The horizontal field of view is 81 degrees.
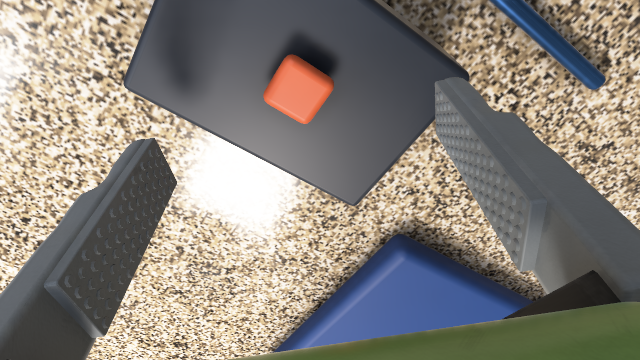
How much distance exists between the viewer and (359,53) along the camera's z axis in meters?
0.160

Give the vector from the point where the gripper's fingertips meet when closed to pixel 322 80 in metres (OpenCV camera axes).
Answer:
(0.010, -0.024, 0.010)

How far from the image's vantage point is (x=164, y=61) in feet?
0.522

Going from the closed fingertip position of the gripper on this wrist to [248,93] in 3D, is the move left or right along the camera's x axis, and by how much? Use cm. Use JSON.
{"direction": "left", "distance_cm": 2.3}

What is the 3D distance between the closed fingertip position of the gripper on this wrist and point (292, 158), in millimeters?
45

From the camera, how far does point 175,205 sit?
0.873 ft

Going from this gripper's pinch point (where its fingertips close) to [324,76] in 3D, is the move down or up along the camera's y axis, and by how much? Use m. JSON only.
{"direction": "up", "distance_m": 0.026}

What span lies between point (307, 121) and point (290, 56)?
0.093 ft

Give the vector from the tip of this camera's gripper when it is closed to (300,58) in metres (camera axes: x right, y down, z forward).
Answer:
(0.001, -0.032, 0.007)

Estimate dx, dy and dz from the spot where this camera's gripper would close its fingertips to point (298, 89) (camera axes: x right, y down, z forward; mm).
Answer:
(0, -20, 11)

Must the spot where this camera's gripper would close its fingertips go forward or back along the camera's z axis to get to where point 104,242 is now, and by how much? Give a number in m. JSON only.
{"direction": "back", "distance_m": 0.040}

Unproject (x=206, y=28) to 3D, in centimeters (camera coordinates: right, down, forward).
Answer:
(-4.6, -6.1, 15.2)

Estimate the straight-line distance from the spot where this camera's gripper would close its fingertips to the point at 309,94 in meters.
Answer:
0.023

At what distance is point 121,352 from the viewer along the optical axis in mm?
366

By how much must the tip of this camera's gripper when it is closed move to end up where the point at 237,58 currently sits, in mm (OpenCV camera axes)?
(-26, -34, 15)

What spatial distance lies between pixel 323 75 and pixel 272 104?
0.081ft

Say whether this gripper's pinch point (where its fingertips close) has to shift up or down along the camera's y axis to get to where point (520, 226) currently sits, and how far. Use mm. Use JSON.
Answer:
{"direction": "down", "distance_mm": 27}

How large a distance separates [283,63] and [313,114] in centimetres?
2.5

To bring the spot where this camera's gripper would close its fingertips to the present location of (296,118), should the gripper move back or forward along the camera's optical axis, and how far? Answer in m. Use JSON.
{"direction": "forward", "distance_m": 0.019}

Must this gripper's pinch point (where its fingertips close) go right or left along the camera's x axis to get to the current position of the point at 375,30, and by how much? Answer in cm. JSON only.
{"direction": "right", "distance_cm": 3.2}
